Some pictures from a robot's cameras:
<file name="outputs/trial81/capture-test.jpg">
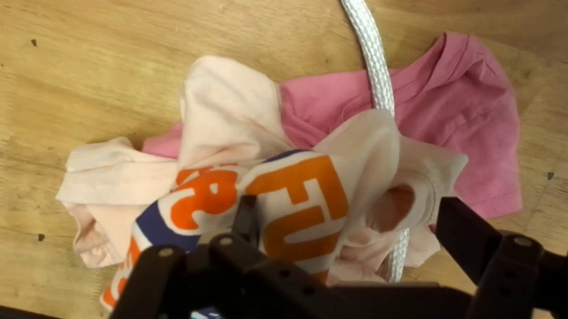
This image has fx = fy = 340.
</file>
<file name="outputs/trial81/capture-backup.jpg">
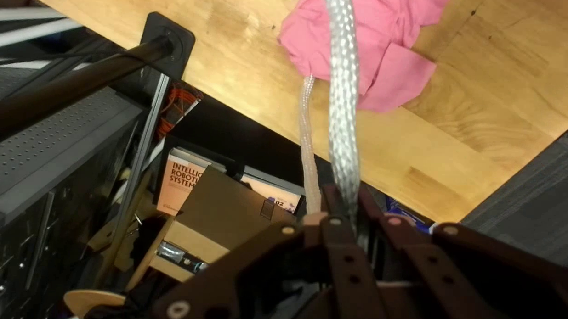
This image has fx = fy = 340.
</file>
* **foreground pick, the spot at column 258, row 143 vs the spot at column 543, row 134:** The spot at column 543, row 134.
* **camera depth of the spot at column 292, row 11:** 48.3 centimetres.
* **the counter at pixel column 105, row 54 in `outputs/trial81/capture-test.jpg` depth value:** 23.4 centimetres.
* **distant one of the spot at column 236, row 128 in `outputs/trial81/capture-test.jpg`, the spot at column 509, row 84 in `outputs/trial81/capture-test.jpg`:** The spot at column 509, row 84 in `outputs/trial81/capture-test.jpg`.
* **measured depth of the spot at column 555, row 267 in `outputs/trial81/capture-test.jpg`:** 11.0 centimetres.
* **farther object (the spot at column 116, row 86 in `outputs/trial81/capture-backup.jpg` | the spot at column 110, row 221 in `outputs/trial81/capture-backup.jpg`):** The spot at column 110, row 221 in `outputs/trial81/capture-backup.jpg`.
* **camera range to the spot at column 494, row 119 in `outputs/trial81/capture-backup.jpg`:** 51.5 centimetres.
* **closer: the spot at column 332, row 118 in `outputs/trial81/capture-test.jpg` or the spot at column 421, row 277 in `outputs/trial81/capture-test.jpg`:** The spot at column 332, row 118 in `outputs/trial81/capture-test.jpg`.
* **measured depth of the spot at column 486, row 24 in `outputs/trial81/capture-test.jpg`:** 23.2 centimetres.
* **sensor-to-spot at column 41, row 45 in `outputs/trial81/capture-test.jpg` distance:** 23.3 centimetres.
